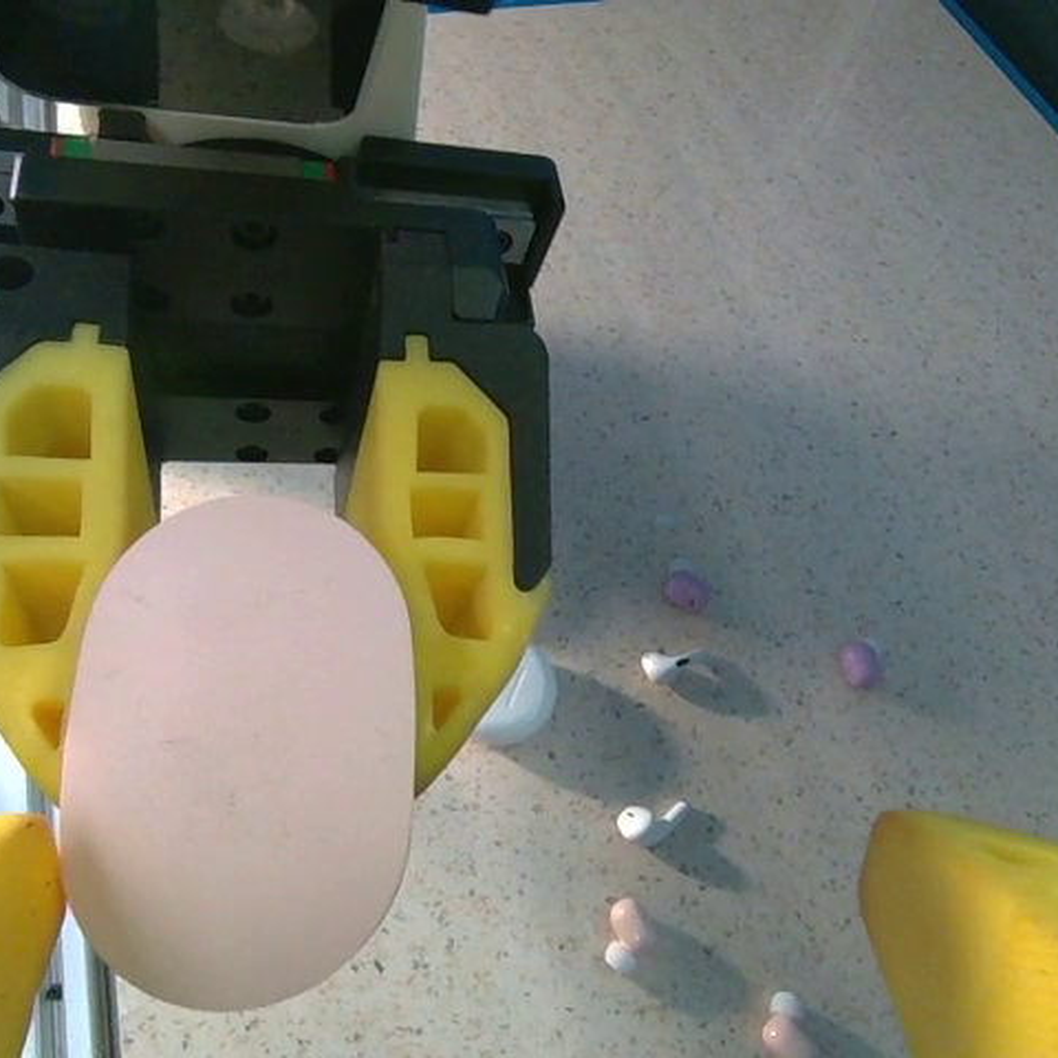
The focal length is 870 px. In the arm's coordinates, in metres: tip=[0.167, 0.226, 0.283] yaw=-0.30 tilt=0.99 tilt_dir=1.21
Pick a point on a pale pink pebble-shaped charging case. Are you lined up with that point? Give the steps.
Pale pink pebble-shaped charging case: at (236, 750)
Going straight down, the gripper lands at: (391, 989)
Error right in the image ≈ -0.026 m
Error up in the image ≈ 0.012 m
Image right, in the arm's axes = (cos(yaw), sin(yaw)) = (cos(-0.30), sin(-0.30)) = (0.955, -0.296)
Image up, in the arm's axes = (-sin(yaw), cos(yaw)) = (0.296, 0.955)
Move = error right × image right + error up × image up = -0.026 × (0.955, -0.296) + 0.012 × (0.296, 0.955) = (-0.021, 0.019) m
New position = tip + move = (0.167, 0.226) + (-0.021, 0.019) = (0.146, 0.245) m
Distance to move = √((-0.021)² + 0.019²) = 0.028 m
Lined up (within 0.02 m)? 0.028 ≥ 0.02, so no
